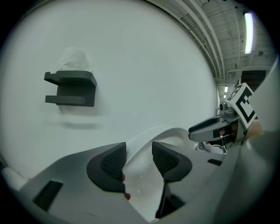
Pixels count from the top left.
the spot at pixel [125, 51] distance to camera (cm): 24.7
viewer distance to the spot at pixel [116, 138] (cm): 27.1
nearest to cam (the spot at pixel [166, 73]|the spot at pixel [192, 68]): spot at pixel [166, 73]
